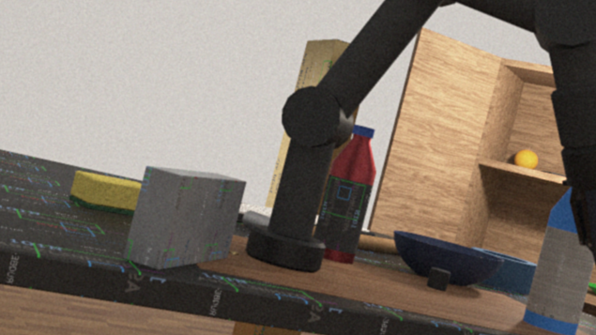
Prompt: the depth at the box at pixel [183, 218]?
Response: The z-distance from the camera to the box at pixel [183, 218] is 76.1 centimetres.

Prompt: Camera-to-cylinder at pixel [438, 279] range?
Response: The camera sees the cylinder at pixel [438, 279] at a depth of 110.3 centimetres.

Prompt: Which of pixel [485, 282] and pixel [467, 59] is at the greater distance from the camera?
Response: Of the pair pixel [485, 282] and pixel [467, 59], the one farther out is pixel [467, 59].

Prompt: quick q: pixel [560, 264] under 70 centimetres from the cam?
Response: No.

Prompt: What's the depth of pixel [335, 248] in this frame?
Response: The distance between the lens and pixel [335, 248] is 112.3 centimetres.

